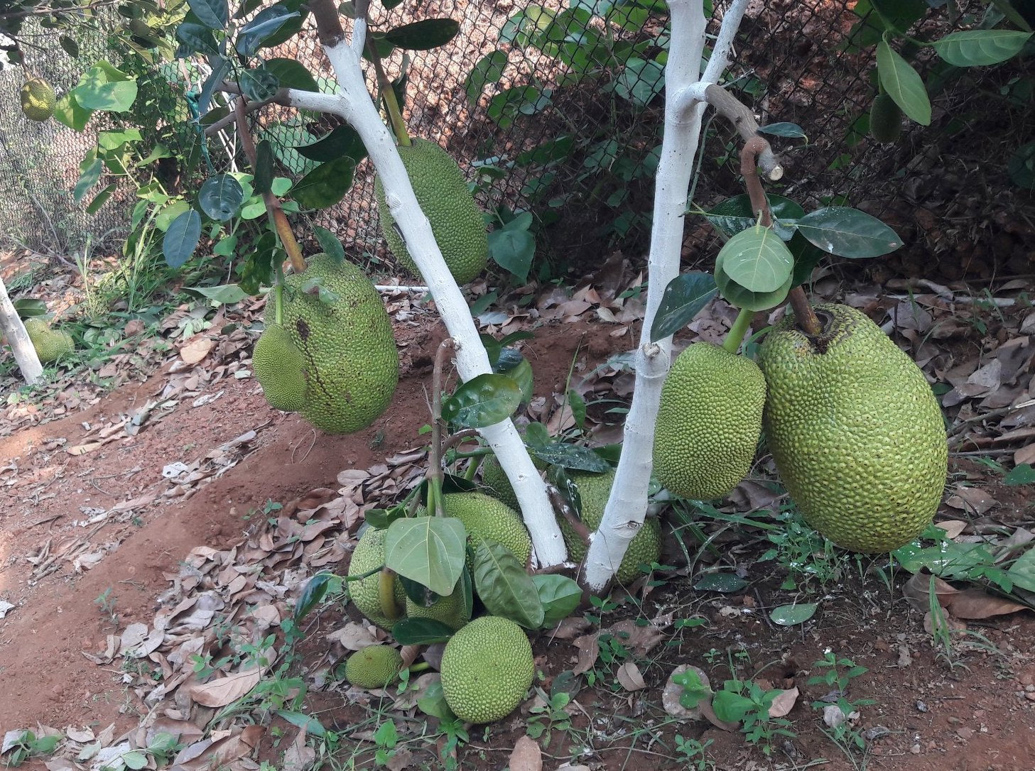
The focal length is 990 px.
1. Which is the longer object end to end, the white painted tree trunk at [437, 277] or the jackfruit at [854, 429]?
The white painted tree trunk, in real size.
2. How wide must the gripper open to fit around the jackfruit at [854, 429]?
It measures about 0.8 feet.
